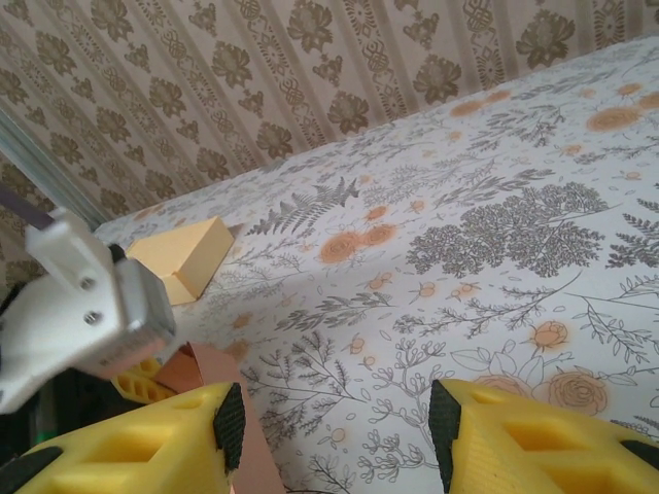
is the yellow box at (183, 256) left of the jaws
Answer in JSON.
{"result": true}
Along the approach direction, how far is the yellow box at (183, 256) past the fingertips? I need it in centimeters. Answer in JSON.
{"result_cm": 33.5}
